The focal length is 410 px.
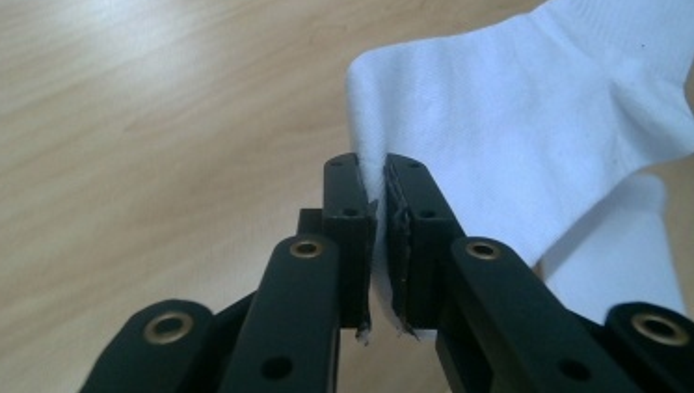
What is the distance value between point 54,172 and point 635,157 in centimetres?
27.0

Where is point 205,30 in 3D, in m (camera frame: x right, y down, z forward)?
(-0.092, -0.108, 0.262)

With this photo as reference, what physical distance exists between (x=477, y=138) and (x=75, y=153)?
0.646ft

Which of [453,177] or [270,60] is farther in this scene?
[270,60]

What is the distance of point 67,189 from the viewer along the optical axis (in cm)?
19.6

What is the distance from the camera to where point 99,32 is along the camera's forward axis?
251 millimetres

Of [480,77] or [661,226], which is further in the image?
[661,226]

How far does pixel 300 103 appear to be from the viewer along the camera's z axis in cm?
24.0

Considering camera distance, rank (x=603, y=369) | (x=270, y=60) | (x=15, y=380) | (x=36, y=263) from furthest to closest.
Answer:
(x=270, y=60)
(x=36, y=263)
(x=15, y=380)
(x=603, y=369)

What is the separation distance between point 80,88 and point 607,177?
10.51 inches

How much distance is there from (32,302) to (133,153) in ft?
0.269

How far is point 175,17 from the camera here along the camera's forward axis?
0.265 m

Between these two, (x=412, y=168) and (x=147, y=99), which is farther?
(x=147, y=99)

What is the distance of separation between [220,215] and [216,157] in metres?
0.035

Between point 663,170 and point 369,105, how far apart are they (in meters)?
0.226

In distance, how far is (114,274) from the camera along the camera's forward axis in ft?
0.584

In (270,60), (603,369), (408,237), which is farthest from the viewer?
(270,60)

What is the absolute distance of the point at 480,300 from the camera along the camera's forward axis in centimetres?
6.3

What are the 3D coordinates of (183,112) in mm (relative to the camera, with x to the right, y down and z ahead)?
(-92, -47, 227)

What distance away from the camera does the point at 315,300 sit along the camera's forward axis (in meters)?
0.063

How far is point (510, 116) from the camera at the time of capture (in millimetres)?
142

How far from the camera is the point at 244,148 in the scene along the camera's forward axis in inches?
8.65

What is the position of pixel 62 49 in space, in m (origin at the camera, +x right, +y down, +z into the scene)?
(-0.171, -0.088, 0.241)
